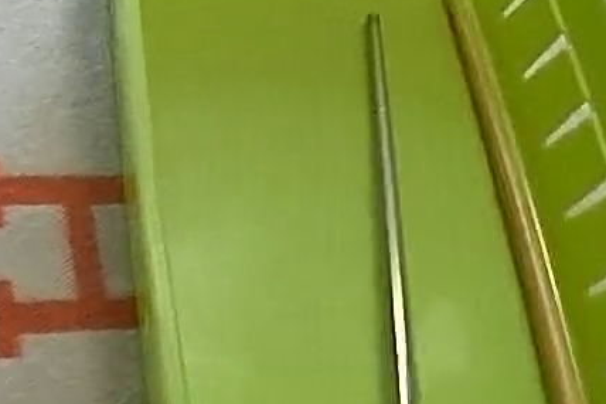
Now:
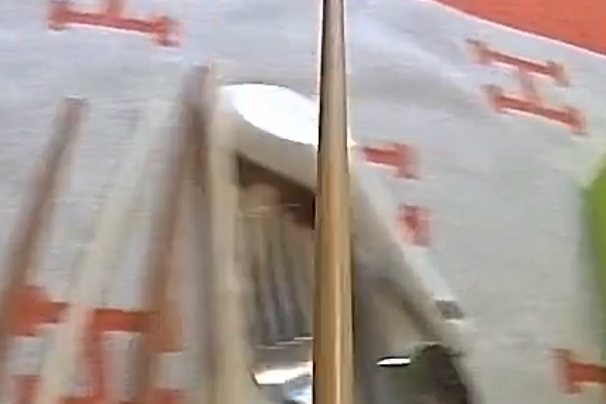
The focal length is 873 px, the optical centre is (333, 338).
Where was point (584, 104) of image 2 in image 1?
out of view
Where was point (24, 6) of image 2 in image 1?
out of view
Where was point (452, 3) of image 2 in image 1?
out of view
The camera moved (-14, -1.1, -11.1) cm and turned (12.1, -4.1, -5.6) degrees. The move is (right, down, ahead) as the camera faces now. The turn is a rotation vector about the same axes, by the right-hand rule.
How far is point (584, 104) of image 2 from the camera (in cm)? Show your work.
Same point in image 1: out of view, so can't triangulate
Depth: about 36.6 cm
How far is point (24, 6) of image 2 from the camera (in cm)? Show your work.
Same point in image 1: out of view, so can't triangulate
Depth: about 28.8 cm
